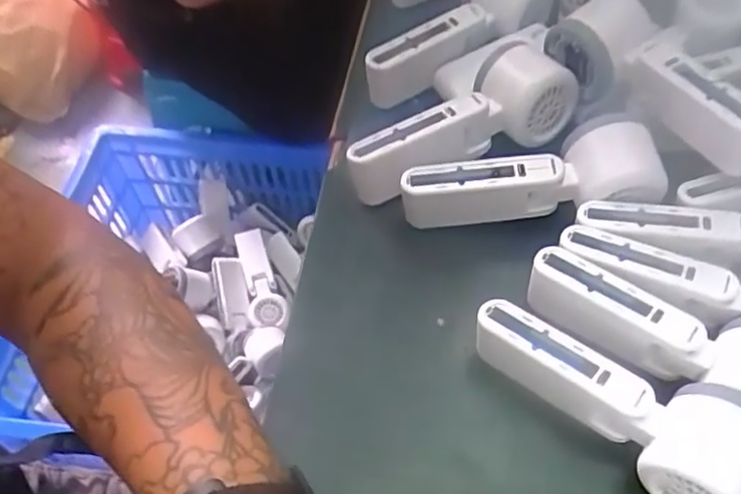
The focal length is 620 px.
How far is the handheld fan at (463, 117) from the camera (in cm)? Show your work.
Opposite edges: (361, 201), (564, 68)
Real size ≈ 16.5 cm
Size in the image = sqrt((564 - 361)^2 + (201 - 68)^2) = 243 px
Distance from the camera = focal length * real size / size in the image = 620 * 16.5 / 243 = 42.1 cm
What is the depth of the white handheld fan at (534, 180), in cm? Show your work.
Opposite edges: (400, 190), (659, 156)
Real size ≈ 16.8 cm
Size in the image = sqrt((659 - 400)^2 + (190 - 156)^2) = 261 px
Distance from the camera = focal length * real size / size in the image = 620 * 16.8 / 261 = 39.9 cm
